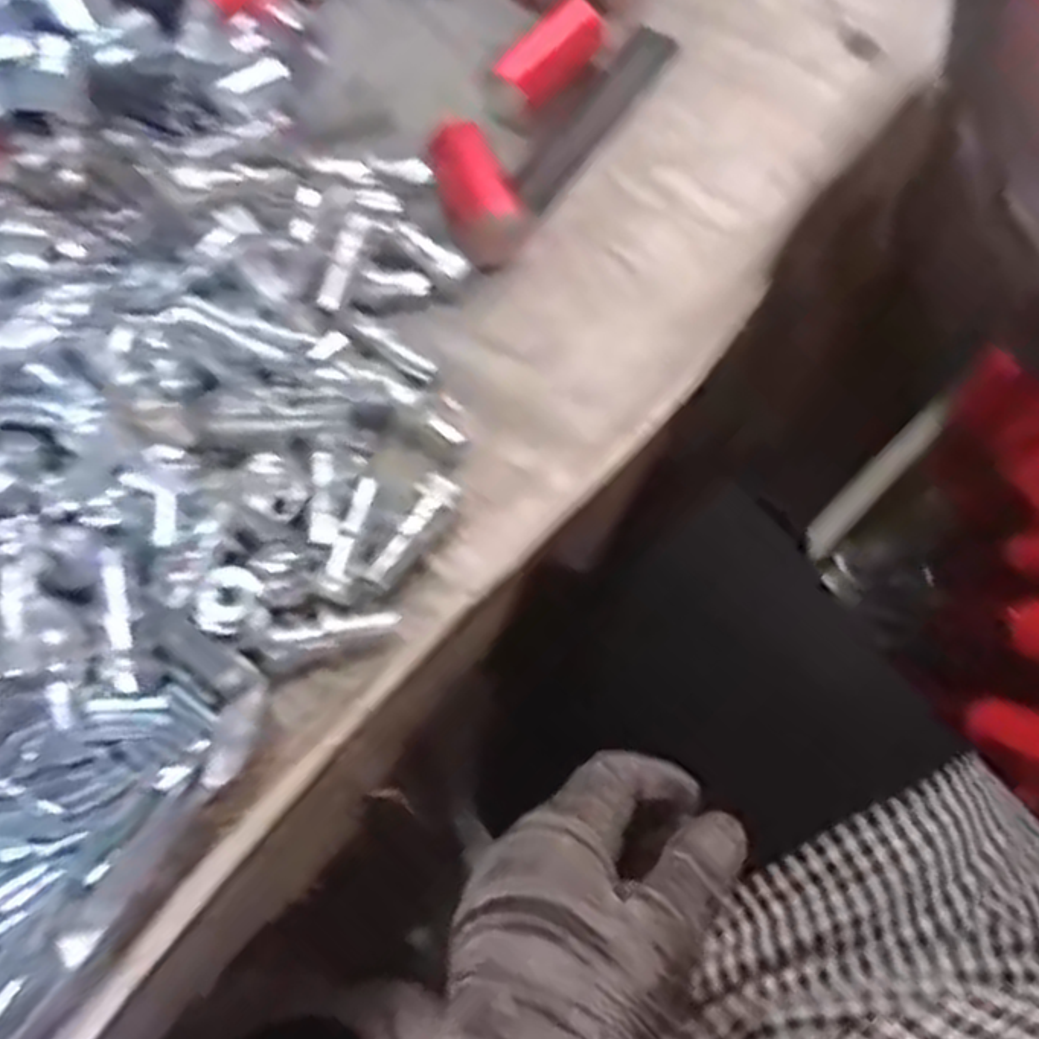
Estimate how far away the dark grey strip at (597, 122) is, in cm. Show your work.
Edges: (662, 32), (521, 199)
Physical size ≈ 10.6 cm
Apparent size = √((662 − 521)² + (199 − 32)²) = 219 px
Focal length ≈ 1100 px
Depth = focal length × physical size ÷ apparent size = 1100 × 10.6 ÷ 219 = 53.2 cm
